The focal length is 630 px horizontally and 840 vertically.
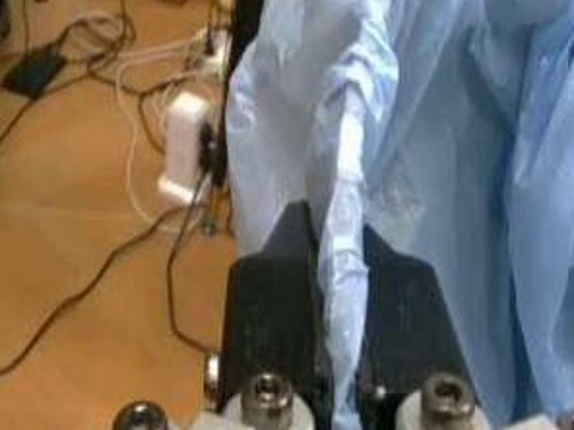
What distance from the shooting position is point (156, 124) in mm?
1509

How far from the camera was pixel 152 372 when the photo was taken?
1036 millimetres

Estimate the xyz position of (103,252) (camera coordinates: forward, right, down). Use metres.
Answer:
(1.198, -0.354, 0.056)

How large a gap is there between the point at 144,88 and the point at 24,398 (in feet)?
2.61

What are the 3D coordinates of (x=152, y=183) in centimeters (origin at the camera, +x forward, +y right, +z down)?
(136.0, -29.4, -5.1)

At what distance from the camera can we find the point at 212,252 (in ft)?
4.10

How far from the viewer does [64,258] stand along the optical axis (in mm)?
1169

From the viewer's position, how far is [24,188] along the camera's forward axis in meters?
1.27

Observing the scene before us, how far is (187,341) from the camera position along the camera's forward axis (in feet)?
3.58

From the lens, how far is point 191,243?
1.26 meters

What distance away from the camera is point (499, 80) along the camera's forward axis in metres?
0.17

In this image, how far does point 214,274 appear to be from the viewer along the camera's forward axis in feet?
3.98

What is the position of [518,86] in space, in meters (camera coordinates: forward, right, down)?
(0.166, 0.061, -0.025)

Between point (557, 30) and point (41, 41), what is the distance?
1.71 m
